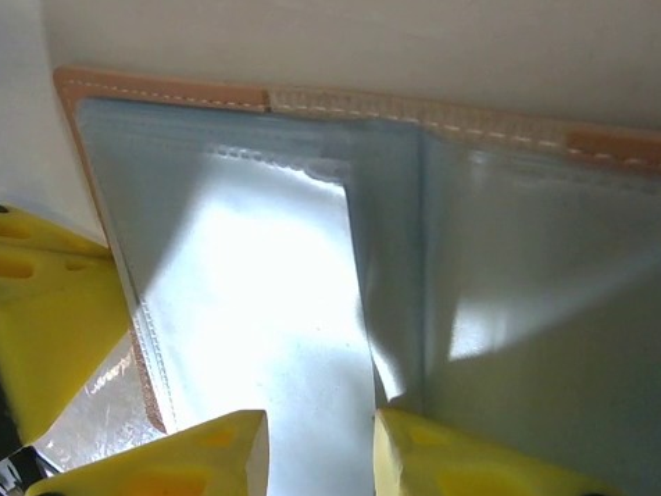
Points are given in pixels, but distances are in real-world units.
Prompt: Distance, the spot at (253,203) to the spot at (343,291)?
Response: 0.8 inches.

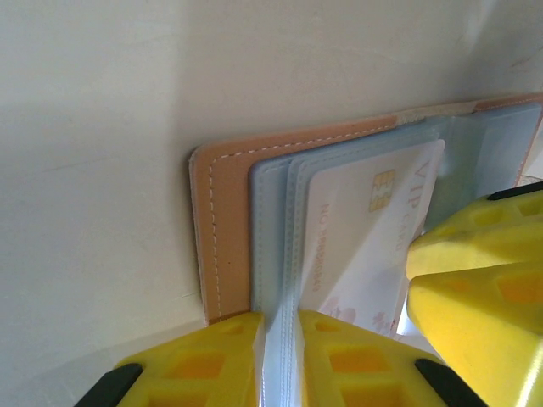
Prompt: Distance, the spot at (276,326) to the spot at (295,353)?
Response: 0.6 inches.

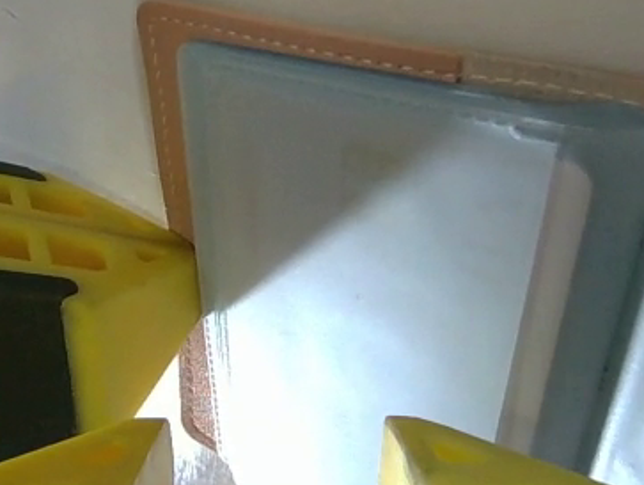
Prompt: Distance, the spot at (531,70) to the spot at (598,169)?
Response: 0.6 inches.

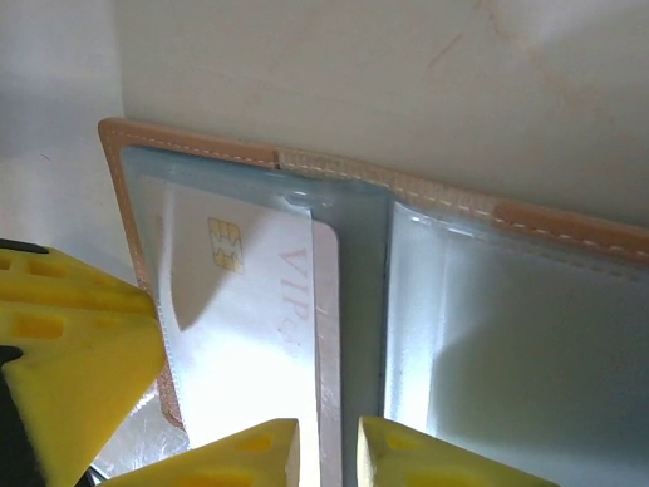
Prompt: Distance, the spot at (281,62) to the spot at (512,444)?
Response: 3.1 inches.

